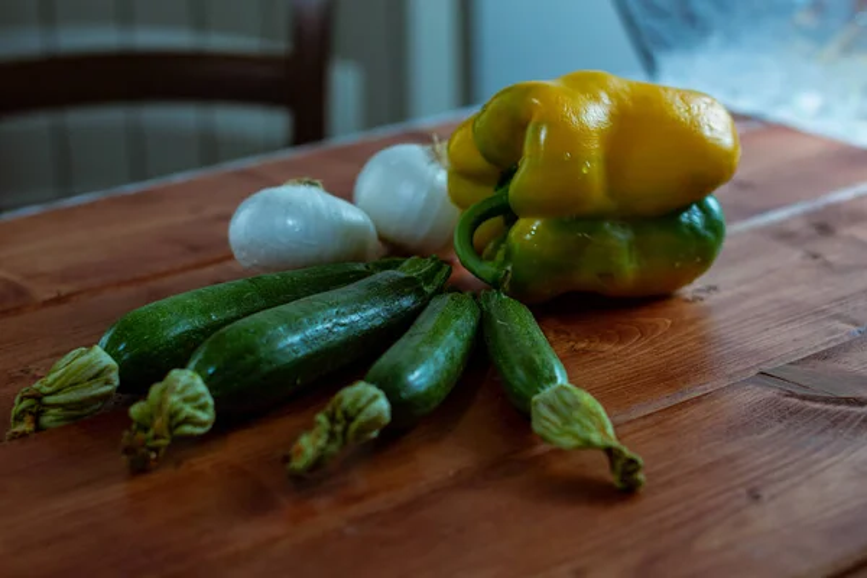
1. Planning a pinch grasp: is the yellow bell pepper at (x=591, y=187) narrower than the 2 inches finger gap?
Nope
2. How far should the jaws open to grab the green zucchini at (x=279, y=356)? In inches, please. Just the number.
1.3
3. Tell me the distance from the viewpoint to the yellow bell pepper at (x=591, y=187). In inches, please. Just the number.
31.3
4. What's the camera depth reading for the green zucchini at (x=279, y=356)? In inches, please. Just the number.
27.8
